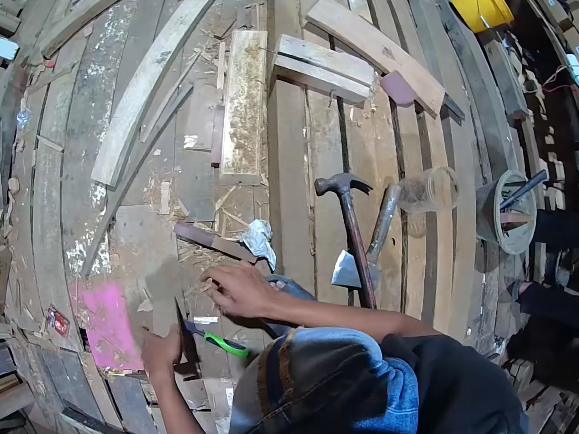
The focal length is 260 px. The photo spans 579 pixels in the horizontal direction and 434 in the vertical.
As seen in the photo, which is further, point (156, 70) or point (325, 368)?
point (156, 70)

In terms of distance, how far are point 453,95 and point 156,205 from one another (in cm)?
106.0

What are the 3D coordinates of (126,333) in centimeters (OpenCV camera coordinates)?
(-46.9, 33.5, 59.1)

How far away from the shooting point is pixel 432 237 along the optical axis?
64.7 cm

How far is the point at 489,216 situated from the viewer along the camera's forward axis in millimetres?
683

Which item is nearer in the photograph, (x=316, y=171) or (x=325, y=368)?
(x=325, y=368)

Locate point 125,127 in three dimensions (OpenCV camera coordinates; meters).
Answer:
(-0.429, -0.233, 0.562)

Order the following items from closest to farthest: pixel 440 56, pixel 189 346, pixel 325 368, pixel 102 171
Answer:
pixel 325 368 < pixel 102 171 < pixel 189 346 < pixel 440 56

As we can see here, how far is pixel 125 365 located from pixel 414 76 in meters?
1.201

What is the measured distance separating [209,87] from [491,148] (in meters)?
1.057

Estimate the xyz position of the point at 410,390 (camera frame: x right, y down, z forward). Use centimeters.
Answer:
(8.4, 12.0, 13.9)

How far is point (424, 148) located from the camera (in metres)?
0.664

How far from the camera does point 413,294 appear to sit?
622 millimetres

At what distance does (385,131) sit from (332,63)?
22.0cm

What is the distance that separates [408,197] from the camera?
0.584m

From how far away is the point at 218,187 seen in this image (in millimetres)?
647

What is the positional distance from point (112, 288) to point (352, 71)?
836 millimetres

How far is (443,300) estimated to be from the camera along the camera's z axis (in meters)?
0.654

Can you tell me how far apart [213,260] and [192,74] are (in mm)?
522

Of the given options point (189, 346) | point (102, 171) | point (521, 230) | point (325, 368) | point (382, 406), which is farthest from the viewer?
point (521, 230)

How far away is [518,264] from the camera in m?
0.742

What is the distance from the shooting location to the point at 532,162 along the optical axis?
794 millimetres

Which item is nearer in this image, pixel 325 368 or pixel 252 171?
pixel 325 368
